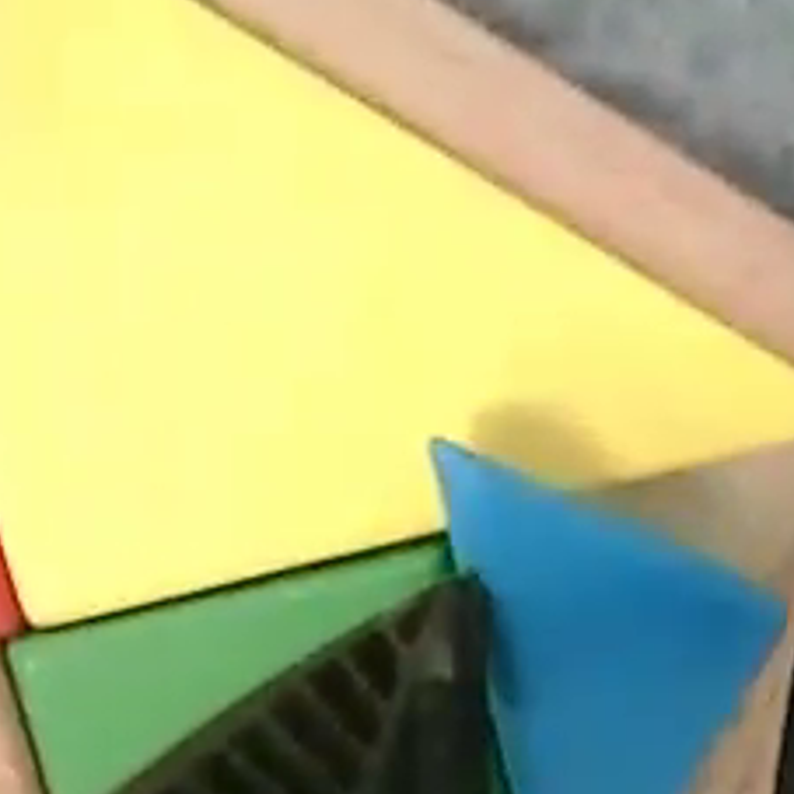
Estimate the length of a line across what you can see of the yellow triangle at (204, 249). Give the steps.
Physical span ≈ 4.6 cm
Opposite edges: (9, 568), (312, 73)
Apparent span = √((312 - 9)² + (568 - 73)²) = 580 px
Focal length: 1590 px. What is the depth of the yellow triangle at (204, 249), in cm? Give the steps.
Depth = focal length × physical span / apparent span = 1590 × 4.6 / 580 = 12.6 cm
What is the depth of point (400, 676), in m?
0.11
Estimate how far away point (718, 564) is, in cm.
12.4
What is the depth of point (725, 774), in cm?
13.4
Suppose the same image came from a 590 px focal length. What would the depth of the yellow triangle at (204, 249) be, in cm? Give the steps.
Depth = focal length × physical span / apparent span = 590 × 4.6 / 580 = 4.7 cm
